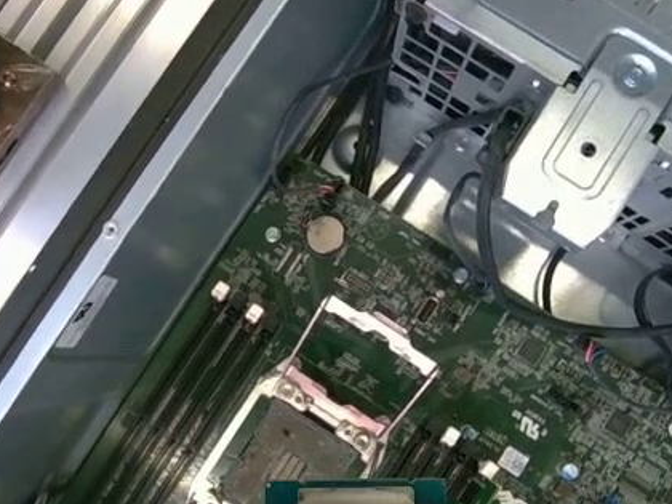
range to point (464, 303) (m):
0.333
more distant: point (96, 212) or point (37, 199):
point (37, 199)
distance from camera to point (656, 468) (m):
0.319
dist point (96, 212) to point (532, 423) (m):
0.241
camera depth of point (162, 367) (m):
0.326
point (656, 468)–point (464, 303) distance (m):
0.130
